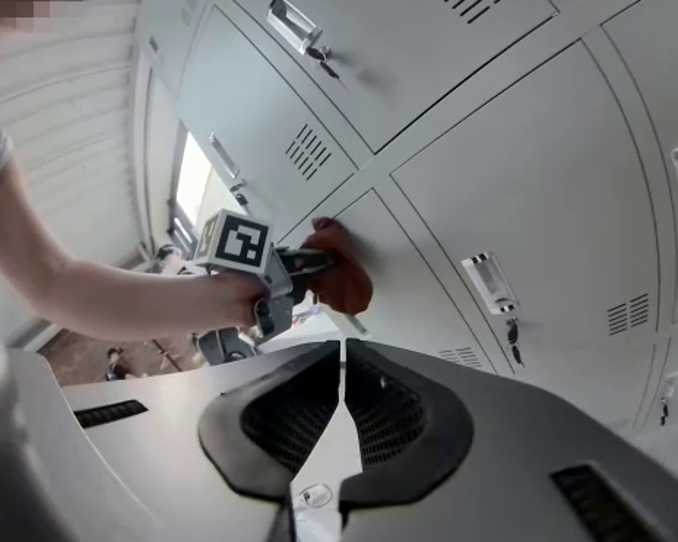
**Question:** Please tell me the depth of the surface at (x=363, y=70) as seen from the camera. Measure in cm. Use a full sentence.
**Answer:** The distance from the camera to the surface at (x=363, y=70) is 18.3 cm.

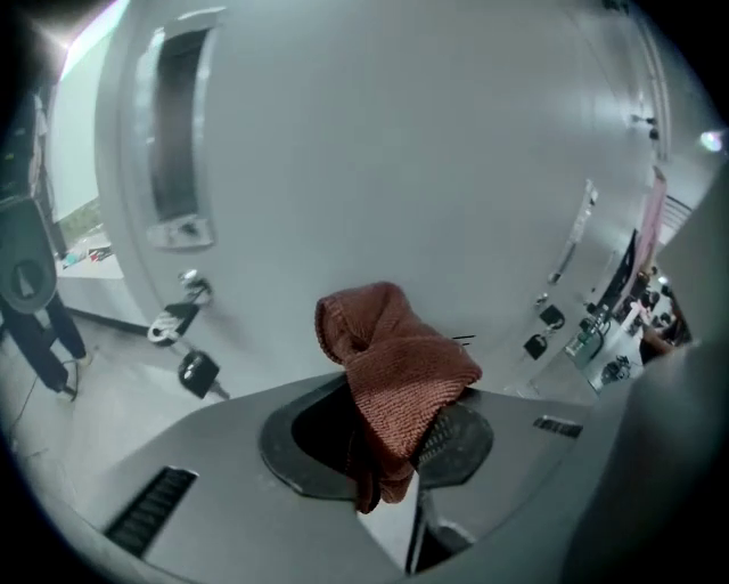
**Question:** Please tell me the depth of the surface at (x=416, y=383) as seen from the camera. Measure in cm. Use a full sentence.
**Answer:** The distance from the camera to the surface at (x=416, y=383) is 7.3 cm.

